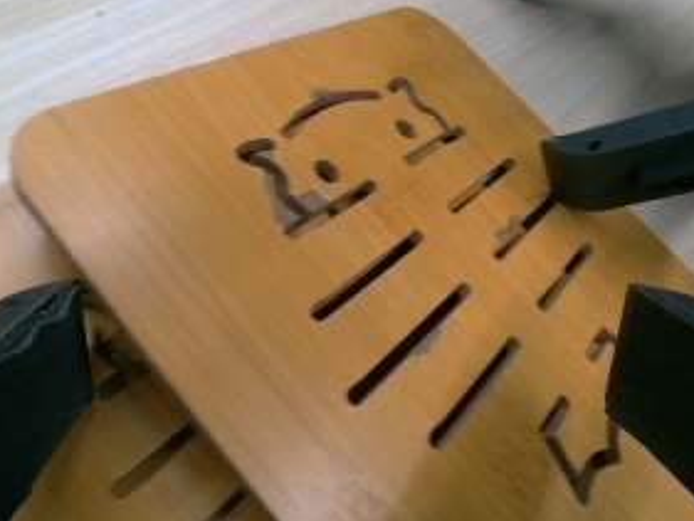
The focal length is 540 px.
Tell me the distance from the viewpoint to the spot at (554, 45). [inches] 7.8
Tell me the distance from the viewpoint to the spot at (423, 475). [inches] 3.6
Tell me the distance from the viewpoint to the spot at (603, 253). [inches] 5.9
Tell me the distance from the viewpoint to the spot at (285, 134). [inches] 4.6
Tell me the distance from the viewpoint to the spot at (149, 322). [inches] 3.2
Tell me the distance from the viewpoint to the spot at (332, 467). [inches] 3.3
